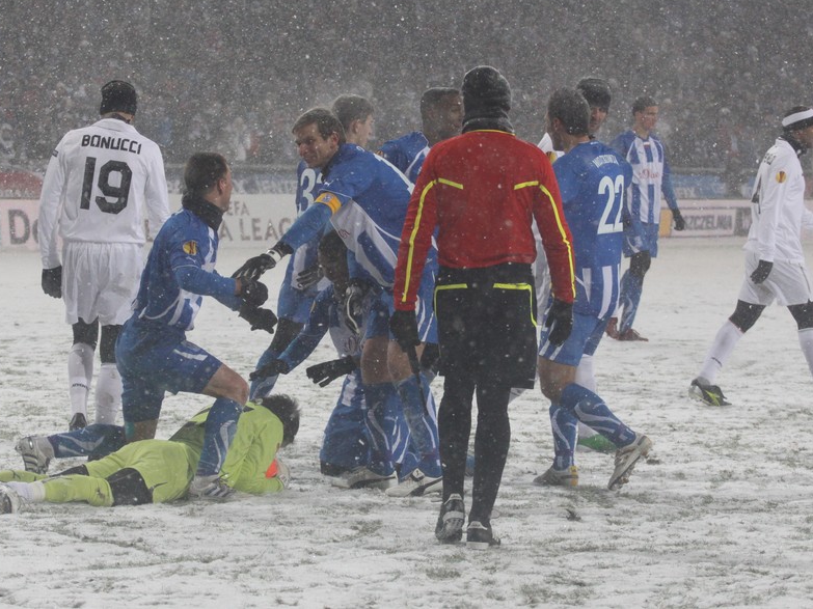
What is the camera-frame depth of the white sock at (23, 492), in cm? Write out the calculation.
Edges: (5, 484), (43, 483)
True size across the view: about 14.2 cm
Apparent size = sqrt((43 - 5)^2 + (484 - 483)^2) = 38 px
Focal length: about 2850 px
Depth = focal length * true size / apparent size = 2850 * 14.2 / 38 = 1065.0 cm
